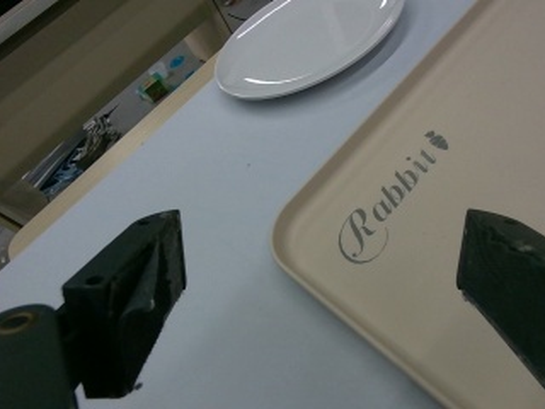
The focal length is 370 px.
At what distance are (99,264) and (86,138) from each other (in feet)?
7.300

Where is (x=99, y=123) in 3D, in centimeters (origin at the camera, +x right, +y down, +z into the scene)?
(-95.5, -44.8, 209.8)

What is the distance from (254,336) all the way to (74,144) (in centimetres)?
211.6

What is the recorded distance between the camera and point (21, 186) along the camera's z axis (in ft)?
4.682

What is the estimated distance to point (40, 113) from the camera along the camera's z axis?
1.348 m

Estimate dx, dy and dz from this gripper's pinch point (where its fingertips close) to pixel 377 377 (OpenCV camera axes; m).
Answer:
(0.032, 0.071, 0.052)

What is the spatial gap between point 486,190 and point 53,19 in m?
1.492

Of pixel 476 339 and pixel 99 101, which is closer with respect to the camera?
pixel 476 339

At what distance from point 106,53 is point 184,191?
1.323 m

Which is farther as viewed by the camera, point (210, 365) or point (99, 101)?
point (99, 101)

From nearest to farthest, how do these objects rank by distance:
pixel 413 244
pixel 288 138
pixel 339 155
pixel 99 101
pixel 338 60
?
1. pixel 413 244
2. pixel 339 155
3. pixel 288 138
4. pixel 338 60
5. pixel 99 101

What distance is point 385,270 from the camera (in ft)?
0.637

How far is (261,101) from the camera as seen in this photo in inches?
13.92

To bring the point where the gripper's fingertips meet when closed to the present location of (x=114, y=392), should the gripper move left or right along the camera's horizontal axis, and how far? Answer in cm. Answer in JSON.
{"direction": "left", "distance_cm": 4.6}

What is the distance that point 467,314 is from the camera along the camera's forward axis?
0.537 feet

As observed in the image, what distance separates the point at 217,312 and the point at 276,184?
100 mm

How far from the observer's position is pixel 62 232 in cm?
35.9

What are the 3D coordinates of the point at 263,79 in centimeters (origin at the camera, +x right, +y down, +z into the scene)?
(-0.9, -12.7, 37.7)

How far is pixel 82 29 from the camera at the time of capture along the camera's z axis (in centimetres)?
132.3

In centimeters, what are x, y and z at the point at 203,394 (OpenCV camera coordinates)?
(-3.6, 10.1, 19.7)

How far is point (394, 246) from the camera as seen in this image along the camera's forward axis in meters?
0.201

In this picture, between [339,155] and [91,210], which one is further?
[91,210]

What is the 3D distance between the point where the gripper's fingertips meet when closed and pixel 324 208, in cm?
12.7

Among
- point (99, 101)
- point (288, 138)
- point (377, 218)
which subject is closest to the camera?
point (377, 218)

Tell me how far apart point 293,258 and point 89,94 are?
144.9cm

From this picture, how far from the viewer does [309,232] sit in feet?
0.761

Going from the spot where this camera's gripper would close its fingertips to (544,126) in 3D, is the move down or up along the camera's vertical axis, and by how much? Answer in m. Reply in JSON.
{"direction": "up", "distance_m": 0.053}
